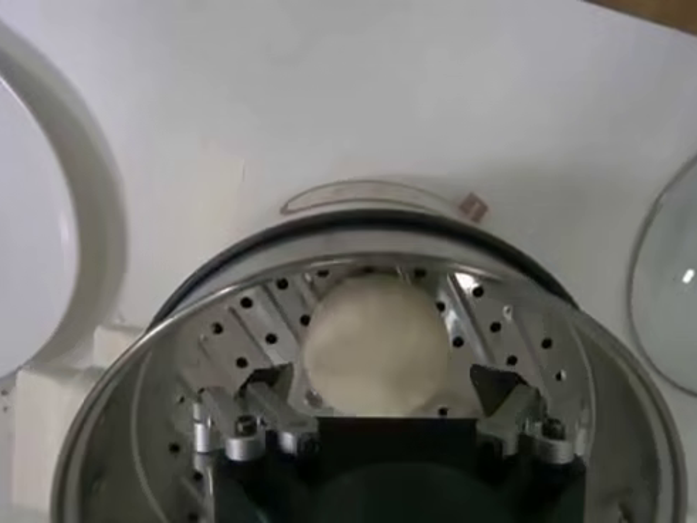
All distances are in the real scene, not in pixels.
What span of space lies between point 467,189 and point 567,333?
6.43 inches

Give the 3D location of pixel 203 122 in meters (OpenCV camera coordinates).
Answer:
(-0.111, -0.106, 0.366)

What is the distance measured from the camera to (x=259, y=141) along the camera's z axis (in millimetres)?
372

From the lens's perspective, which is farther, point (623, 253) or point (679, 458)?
point (623, 253)

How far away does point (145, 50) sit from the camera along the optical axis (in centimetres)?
34.9

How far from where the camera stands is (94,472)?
236mm

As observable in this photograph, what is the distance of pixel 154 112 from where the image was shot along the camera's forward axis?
363 mm

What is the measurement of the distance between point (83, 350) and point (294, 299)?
277mm

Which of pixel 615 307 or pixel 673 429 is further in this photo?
pixel 615 307

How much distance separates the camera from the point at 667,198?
384mm

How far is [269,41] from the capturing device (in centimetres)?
35.0

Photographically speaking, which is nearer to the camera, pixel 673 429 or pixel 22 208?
pixel 673 429

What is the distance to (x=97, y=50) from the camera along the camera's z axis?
348mm

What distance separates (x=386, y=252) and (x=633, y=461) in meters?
0.190

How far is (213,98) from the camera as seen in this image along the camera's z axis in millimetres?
361

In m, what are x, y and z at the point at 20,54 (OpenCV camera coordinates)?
(-0.238, -0.150, 0.348)

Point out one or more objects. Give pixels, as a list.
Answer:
- steamer [611, 373]

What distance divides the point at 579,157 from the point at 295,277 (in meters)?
0.270
